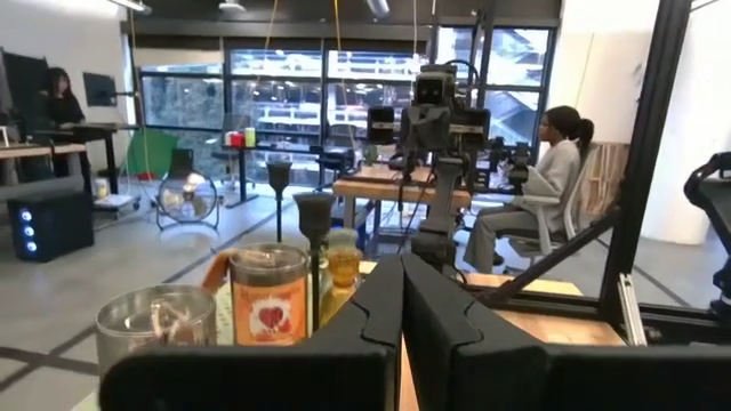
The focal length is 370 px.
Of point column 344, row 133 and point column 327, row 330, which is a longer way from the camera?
point column 344, row 133
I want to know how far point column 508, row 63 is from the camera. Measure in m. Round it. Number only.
4.9
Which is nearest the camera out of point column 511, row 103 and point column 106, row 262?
point column 106, row 262
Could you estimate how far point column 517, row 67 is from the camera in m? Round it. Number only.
4.9
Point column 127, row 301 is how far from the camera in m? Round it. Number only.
0.3
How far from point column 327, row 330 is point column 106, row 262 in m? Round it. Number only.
3.8
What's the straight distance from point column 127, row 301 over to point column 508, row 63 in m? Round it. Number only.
5.4
